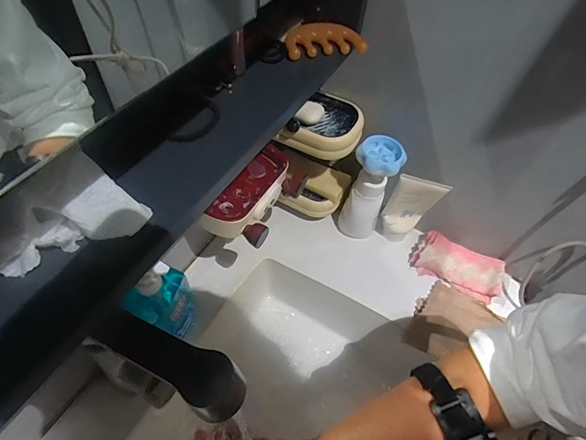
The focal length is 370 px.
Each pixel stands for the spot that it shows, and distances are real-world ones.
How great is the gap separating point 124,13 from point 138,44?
5.6cm

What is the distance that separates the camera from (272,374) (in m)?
0.62

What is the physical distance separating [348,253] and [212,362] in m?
0.41

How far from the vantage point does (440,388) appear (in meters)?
0.34

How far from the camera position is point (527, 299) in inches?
26.75

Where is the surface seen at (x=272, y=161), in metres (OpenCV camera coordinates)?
(-0.030, -0.084, 0.542)

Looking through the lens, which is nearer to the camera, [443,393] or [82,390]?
[443,393]

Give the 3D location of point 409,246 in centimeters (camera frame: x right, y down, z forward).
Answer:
(21.3, 4.8, 68.1)

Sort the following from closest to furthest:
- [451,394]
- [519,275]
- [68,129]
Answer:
[451,394]
[68,129]
[519,275]

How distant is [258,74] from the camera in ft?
1.38

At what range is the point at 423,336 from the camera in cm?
57.0

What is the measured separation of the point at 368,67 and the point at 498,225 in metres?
0.33

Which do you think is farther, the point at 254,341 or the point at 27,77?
the point at 254,341

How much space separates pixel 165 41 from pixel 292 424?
701 mm

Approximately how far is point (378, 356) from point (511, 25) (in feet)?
1.74

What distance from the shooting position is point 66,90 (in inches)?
18.67

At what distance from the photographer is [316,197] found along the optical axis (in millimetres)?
650

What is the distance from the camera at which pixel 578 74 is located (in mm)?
508

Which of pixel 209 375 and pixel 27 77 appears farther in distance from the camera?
pixel 27 77

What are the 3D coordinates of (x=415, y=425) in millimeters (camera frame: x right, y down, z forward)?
(111, 186, 339)

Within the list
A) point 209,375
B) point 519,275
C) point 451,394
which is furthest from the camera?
point 519,275

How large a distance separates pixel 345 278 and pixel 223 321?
0.21 meters

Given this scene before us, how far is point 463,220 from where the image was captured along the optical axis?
0.63 m
